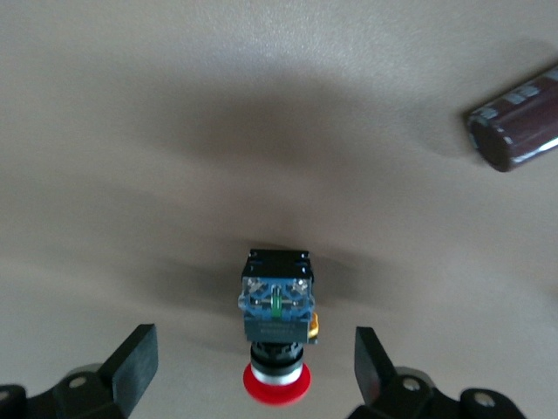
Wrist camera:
Input: Going sideways from the right border of the picture to the red button at (277, 335), would the path cross the dark cylinder at (514, 127)'s horizontal position?
1) yes 2) no
Output: 1) yes
Input: Moving a pointer leftward across the image, is the dark cylinder at (514, 127) reached after the red button at (277, 335)?
1) no 2) yes
Output: 1) no
